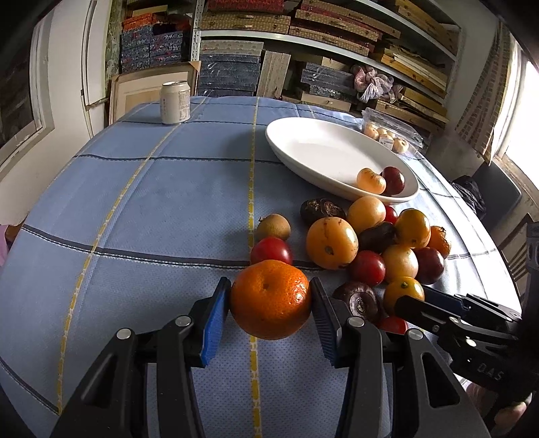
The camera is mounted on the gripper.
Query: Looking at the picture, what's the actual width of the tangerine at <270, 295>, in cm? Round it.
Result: 4 centimetres
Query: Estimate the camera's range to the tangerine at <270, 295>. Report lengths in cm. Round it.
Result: 10 centimetres
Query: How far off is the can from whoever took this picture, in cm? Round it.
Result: 31 centimetres
